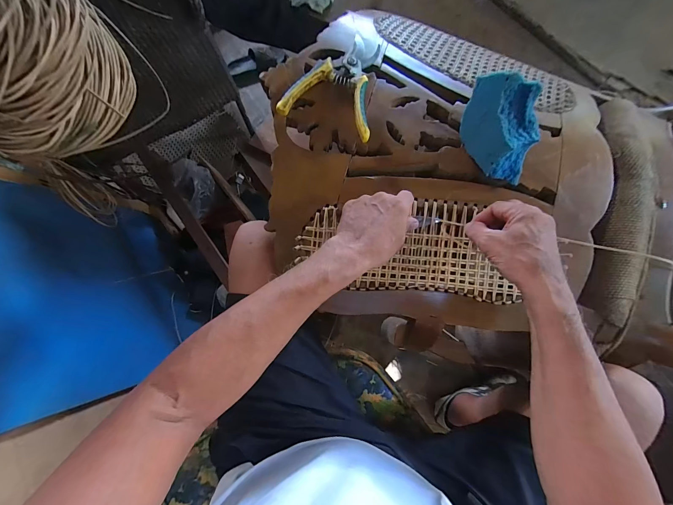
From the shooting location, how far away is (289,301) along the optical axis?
309 mm

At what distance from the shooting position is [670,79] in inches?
41.06

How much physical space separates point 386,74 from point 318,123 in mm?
143

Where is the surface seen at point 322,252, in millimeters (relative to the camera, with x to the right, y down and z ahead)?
(-16, 0, 341)

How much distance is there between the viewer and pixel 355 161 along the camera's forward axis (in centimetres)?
44.2

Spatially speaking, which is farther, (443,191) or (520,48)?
(520,48)

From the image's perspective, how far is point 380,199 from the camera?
359 mm

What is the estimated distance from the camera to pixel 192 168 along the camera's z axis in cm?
87.5

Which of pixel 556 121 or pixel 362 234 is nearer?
pixel 362 234

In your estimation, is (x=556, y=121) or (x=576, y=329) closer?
(x=576, y=329)

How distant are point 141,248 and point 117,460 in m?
0.850

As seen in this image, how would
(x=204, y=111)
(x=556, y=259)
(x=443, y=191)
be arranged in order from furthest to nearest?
(x=204, y=111), (x=443, y=191), (x=556, y=259)

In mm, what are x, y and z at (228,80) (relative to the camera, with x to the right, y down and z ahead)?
(-320, -507, 883)

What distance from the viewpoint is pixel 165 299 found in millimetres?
836

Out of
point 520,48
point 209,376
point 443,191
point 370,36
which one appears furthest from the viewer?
point 520,48

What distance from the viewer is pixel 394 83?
47.1 cm

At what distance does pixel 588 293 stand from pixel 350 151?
406 millimetres

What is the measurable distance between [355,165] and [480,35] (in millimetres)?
1147

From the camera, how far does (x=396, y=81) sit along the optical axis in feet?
1.548

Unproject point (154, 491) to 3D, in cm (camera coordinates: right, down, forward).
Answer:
(-12.7, 16.7, 21.0)

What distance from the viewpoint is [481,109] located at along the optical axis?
0.411m

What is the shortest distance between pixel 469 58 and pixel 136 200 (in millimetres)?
1096

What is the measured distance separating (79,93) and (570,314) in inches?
25.98
